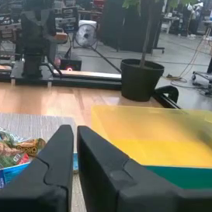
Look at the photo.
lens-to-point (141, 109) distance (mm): 502
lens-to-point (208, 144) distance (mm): 543
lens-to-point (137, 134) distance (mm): 514
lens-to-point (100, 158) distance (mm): 77
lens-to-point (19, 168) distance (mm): 315
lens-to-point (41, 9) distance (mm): 552
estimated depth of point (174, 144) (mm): 525
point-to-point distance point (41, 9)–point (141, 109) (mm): 315
